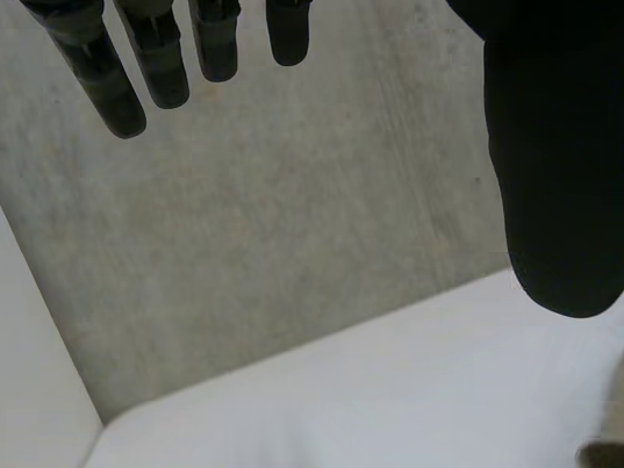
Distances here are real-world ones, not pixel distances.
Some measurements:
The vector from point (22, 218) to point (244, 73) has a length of 37.2 centimetres.
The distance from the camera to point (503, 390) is 45.9 centimetres.
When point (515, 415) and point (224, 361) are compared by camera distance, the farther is point (224, 361).
